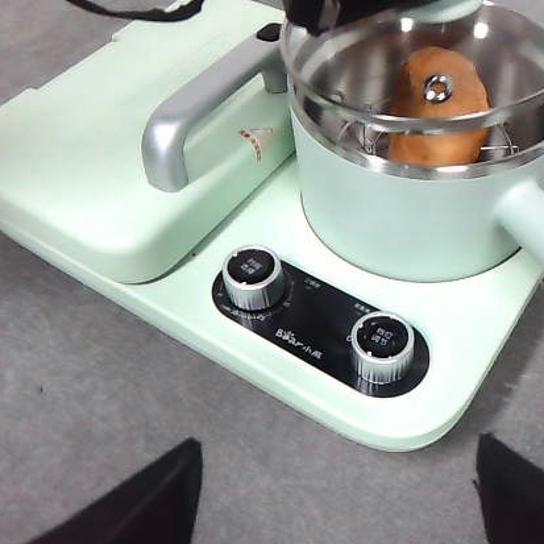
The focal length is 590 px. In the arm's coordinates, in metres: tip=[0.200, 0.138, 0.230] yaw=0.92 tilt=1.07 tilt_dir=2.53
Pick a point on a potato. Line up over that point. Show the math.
Potato: at (437, 103)
Where the gripper would land: below the picture
Error right in the picture ≈ 0.048 m
Error up in the picture ≈ 0.231 m
Picture right, in the arm's axes = (cos(yaw), sin(yaw)) = (cos(0.92), sin(0.92)) = (0.606, 0.796)
Picture up, in the arm's axes = (-sin(yaw), cos(yaw)) = (-0.796, 0.606)
Move = error right × picture right + error up × picture up = 0.048 × (0.606, 0.796) + 0.231 × (-0.796, 0.606) = (-0.155, 0.178) m
New position = tip + move = (0.200, 0.138) + (-0.155, 0.178) = (0.045, 0.316) m
Distance to move = √((-0.155)² + 0.178²) = 0.236 m
Lined up already (within 0.02 m)? 0.236 ≥ 0.02, so no
